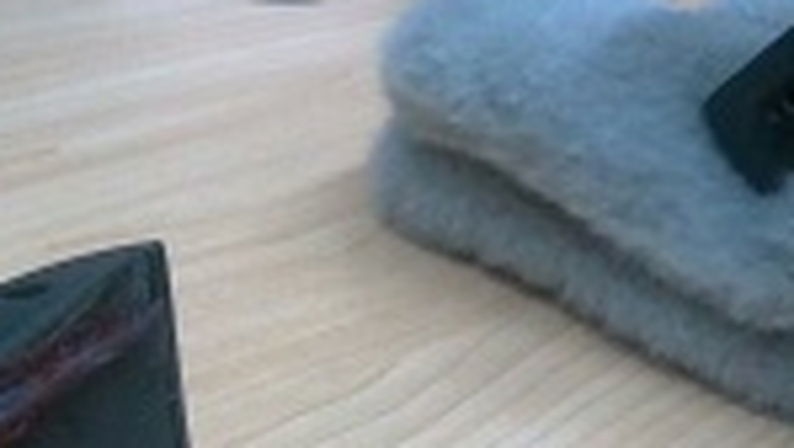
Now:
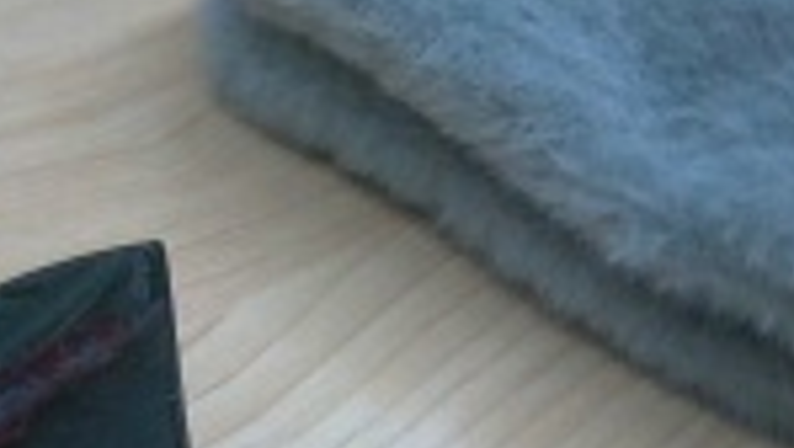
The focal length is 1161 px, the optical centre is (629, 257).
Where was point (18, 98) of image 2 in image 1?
[231, 227]
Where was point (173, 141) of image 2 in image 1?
[350, 251]
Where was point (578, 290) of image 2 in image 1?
[676, 333]
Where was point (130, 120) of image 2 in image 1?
[318, 237]
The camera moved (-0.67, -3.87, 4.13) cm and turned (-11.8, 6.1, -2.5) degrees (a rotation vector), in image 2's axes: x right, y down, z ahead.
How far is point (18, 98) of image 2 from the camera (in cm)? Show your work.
Same point in image 1: (231, 227)
Lens distortion: small
Without the rotation = (231, 227) rotated by (11.8, -6.1, 2.5) degrees = (80, -46)
Shift in y = -46 − 98 = -144 px
Pixels from centre = -46 − 257 = -303 px
Depth = (focal length × move down − pixels from centre × move ahead) / shift = (1161 × (-3.87) − (-303) × 4.13) / (-144) = (-4493.07 − (-1251.39)) / (-144) = -3241.68 / (-144) = 22.5 cm
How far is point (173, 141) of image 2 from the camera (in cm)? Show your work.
Same point in image 1: (350, 251)
Lens distortion: small
Without the rotation = (350, 251) rotated by (11.8, -6.1, 2.5) degrees = (212, -12)
Shift in y = -12 − 141 = -153 px
Pixels from centre = -12 − 257 = -269 px
Depth = (focal length × move down − pixels from centre × move ahead) / shift = (1161 × (-3.87) − (-269) × 4.13) / (-153) = (-4493.07 − (-1110.97)) / (-153) = -3382.1 / (-153) = 22.1 cm
